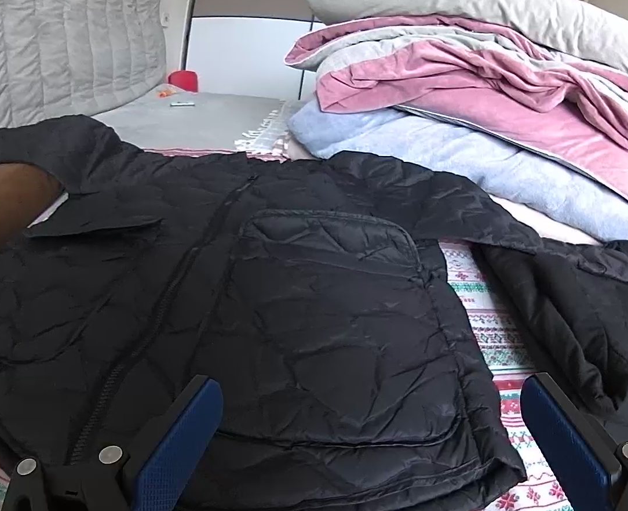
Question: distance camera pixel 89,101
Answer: Somewhere near 1.020 meters.

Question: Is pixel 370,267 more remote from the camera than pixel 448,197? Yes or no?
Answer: no

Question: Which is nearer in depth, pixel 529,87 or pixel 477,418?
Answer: That would be pixel 477,418.

